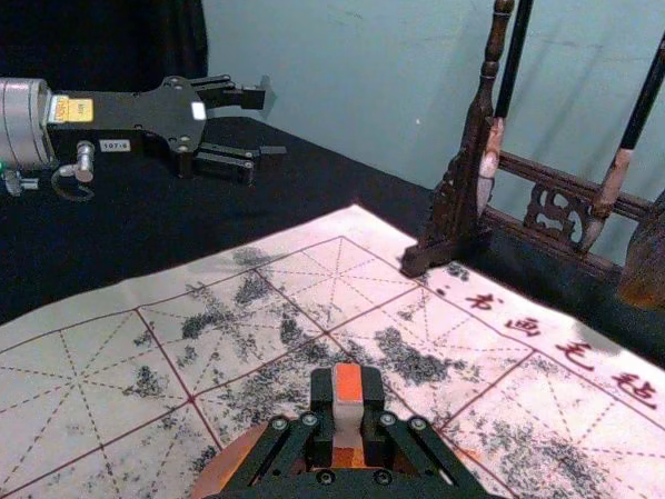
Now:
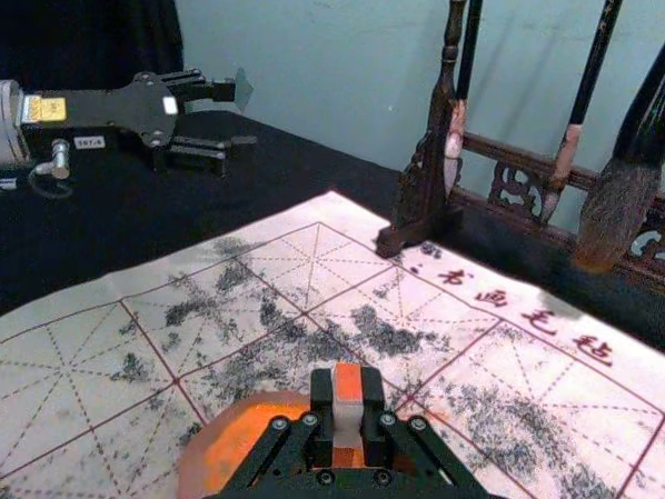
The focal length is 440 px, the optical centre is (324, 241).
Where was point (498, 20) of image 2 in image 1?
[538, 37]
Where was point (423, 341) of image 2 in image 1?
[451, 369]
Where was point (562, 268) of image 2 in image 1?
[602, 299]
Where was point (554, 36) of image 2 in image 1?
[597, 55]
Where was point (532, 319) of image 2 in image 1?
[567, 352]
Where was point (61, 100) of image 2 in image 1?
[89, 101]
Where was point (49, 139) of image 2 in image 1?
[74, 140]
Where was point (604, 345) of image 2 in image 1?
[646, 384]
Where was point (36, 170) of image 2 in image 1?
[59, 172]
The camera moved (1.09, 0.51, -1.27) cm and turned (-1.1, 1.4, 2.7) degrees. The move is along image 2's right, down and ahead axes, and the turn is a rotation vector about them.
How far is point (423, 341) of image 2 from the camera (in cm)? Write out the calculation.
Match in image 1: (451, 369)
Lens distortion: small
With the camera's turn undone = (451, 369) rotated by (1.1, -1.4, -2.7) degrees = (444, 353)
Disparity in x = 444 - 423 = 21 px
Pixels from centre = 444 - 324 = 120 px
Depth = (focal length * move right - pixels from centre * move ahead) / disparity = (440 * 1.09 - 120 * (-1.27)) / 21 = (479.6 - (-152.4)) / 21 = 632 / 21 = 30.1 cm
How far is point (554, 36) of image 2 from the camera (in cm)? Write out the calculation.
Match in image 1: (597, 55)
Lens distortion: small
With the camera's turn undone = (597, 55) rotated by (1.1, -1.4, -2.7) degrees = (575, 35)
Disparity in x = 575 - 554 = 21 px
Pixels from centre = 575 - 324 = 251 px
Depth = (focal length * move right - pixels from centre * move ahead) / disparity = (440 * 1.09 - 251 * (-1.27)) / 21 = (479.6 - (-318.77)) / 21 = 798.37 / 21 = 38.0 cm
